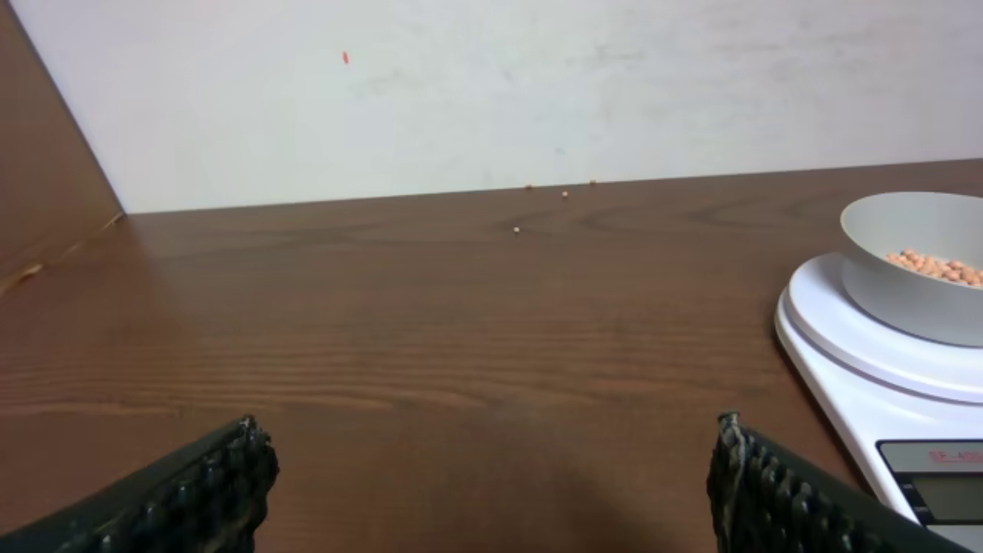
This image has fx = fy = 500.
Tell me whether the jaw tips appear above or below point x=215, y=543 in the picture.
Above.
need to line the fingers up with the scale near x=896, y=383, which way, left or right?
Right.
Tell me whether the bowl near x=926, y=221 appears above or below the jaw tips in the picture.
Above.
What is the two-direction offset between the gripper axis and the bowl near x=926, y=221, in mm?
290 millimetres right / 40 millimetres down.
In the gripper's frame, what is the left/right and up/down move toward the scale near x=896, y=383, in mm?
218 millimetres right / 97 millimetres down.
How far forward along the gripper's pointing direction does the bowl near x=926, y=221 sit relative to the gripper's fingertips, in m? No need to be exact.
0.24 metres.
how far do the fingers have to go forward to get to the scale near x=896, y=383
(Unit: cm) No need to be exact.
15 centimetres.
